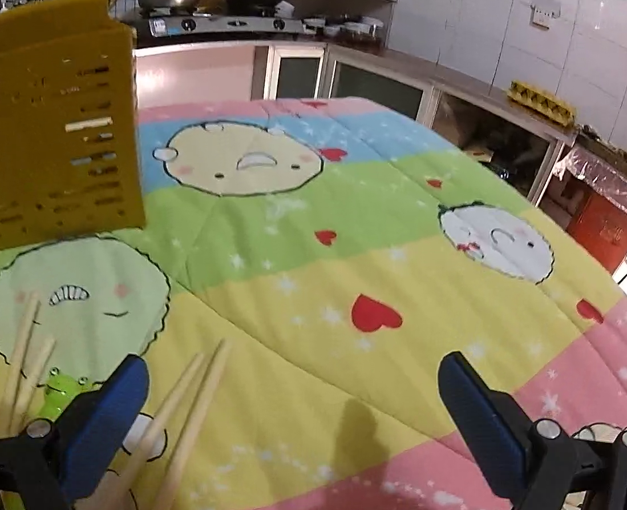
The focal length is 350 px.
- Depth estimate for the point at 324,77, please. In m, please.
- approximately 1.468 meters
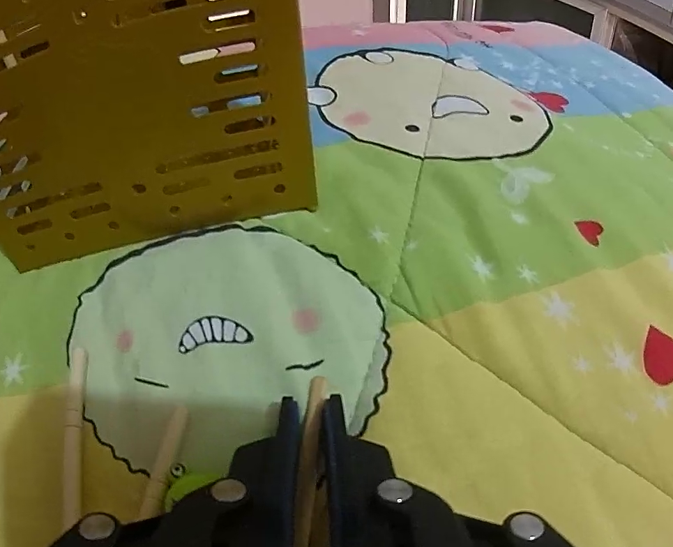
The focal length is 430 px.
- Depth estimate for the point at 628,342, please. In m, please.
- approximately 0.129 meters
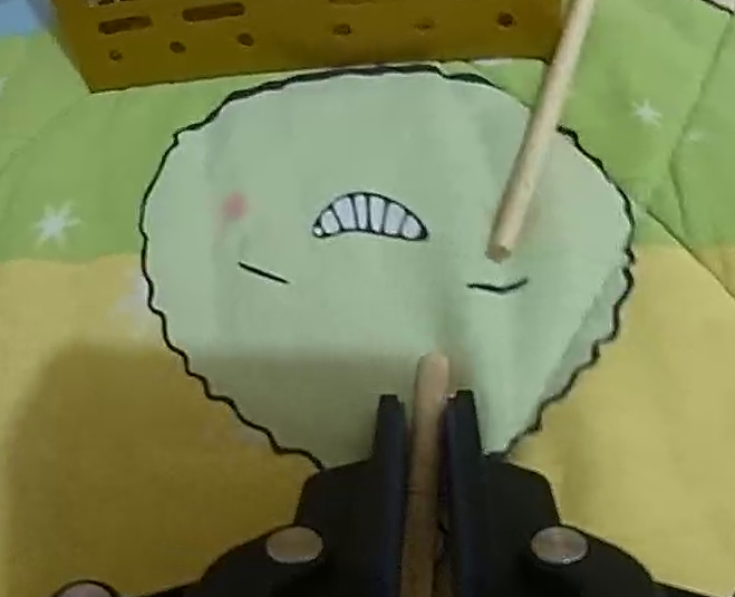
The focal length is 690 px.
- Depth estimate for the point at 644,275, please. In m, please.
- approximately 0.134 meters
